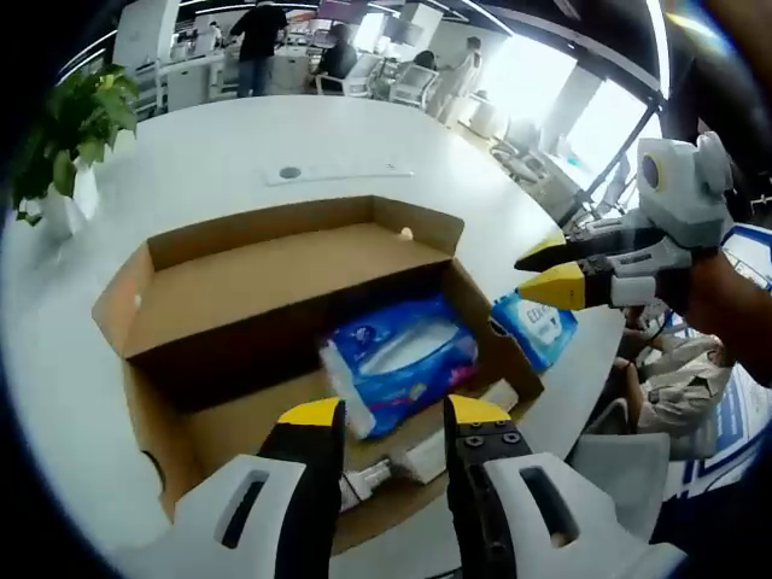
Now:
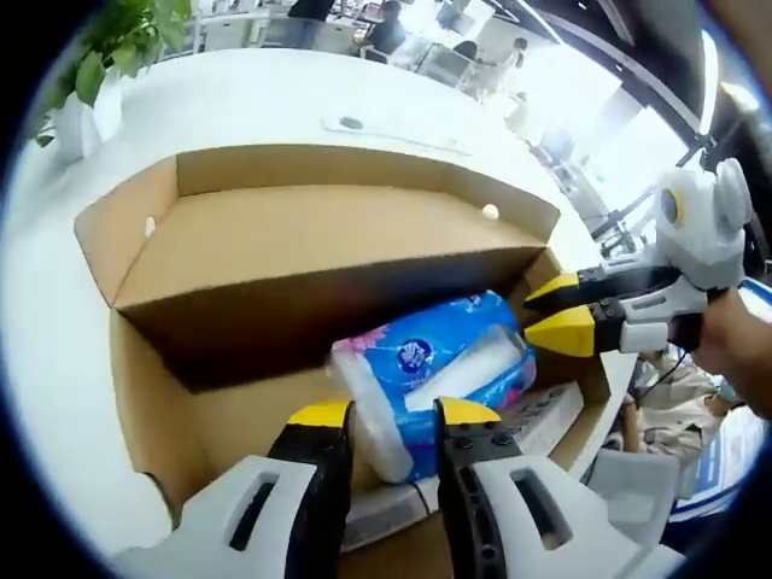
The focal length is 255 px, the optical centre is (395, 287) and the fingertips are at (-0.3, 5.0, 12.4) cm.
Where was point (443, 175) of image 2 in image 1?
[367, 208]
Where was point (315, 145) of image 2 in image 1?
[257, 210]
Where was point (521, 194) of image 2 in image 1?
[432, 214]
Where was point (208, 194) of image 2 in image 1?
[178, 265]
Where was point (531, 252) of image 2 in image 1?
[442, 264]
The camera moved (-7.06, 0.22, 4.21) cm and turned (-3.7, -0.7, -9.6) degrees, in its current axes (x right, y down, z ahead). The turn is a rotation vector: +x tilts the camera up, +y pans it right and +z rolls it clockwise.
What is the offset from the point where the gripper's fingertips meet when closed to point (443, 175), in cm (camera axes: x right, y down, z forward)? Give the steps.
In image 1: (367, 208)
Lens distortion: too large to triangulate
Estimated depth ≈ 28.3 cm
Right of the camera ≈ 5.7 cm
Down from the camera ≈ -13.5 cm
From the fingertips = (right, down, depth) − fingertips = (5.7, -13.5, 28.3) − (-0.3, 5.0, 12.4) = (6.0, -18.5, 15.9) cm
Would closing now pinch that exact spot? no
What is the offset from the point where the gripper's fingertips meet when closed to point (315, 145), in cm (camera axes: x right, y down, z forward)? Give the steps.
In image 1: (257, 210)
Lens distortion: too large to triangulate
Estimated depth ≈ 19.5 cm
Right of the camera ≈ -7.2 cm
Down from the camera ≈ -12.7 cm
From the fingertips = (right, down, depth) − fingertips = (-7.2, -12.7, 19.5) − (-0.3, 5.0, 12.4) = (-6.9, -17.7, 7.1) cm
Would closing now pinch that exact spot? no
